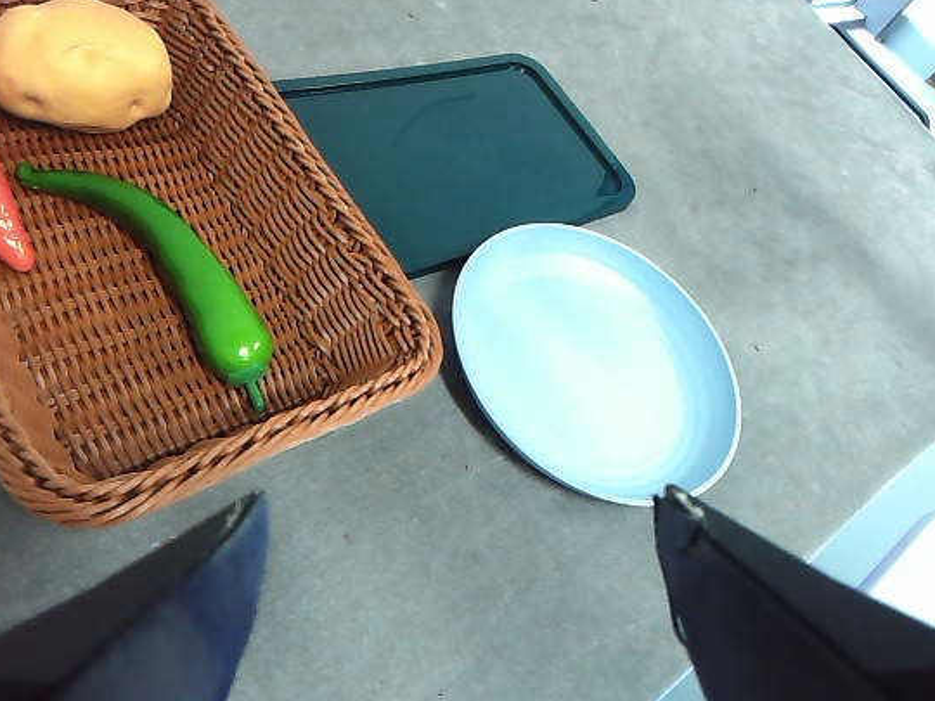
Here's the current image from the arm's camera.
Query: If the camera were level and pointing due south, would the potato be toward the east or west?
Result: east
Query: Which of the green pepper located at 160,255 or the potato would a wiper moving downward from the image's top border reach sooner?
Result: the potato
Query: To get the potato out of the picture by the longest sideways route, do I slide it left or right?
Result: right
